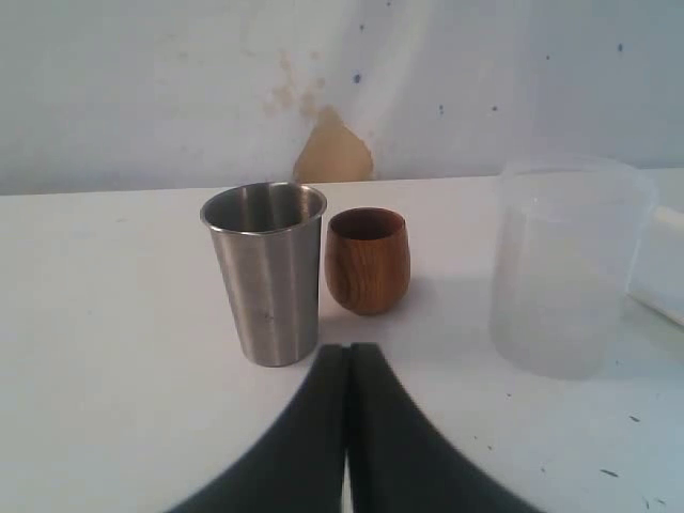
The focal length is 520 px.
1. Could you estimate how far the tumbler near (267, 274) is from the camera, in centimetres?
35.1 centimetres
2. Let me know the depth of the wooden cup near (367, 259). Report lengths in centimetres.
42.9 centimetres
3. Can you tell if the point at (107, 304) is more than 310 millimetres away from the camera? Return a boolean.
true
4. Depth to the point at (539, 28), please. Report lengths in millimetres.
660 millimetres
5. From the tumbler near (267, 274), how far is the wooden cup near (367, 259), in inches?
4.1 inches
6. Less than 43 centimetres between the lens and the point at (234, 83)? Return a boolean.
false
